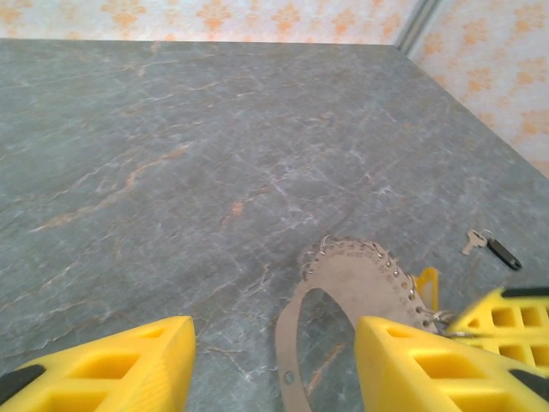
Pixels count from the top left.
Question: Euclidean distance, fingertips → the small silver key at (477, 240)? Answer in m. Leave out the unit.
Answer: 0.428

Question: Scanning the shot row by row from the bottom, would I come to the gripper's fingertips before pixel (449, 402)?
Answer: no

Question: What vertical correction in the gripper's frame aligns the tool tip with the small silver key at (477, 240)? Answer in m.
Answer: down 0.154

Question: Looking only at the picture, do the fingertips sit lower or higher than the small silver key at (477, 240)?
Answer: lower

